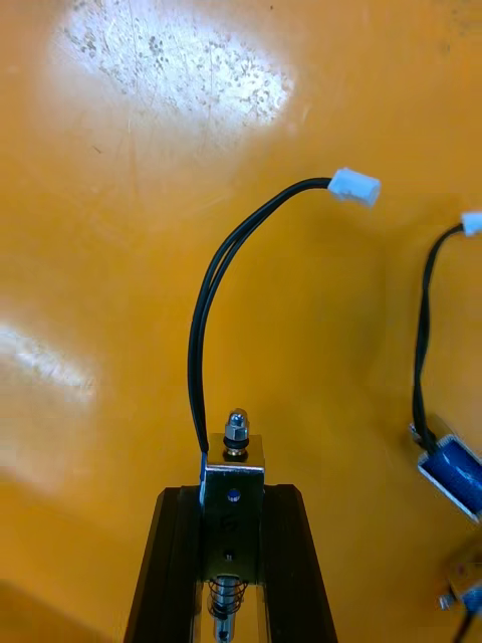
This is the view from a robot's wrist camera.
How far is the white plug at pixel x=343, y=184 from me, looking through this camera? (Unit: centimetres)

11.1 cm

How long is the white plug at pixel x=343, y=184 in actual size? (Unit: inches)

0.6 in

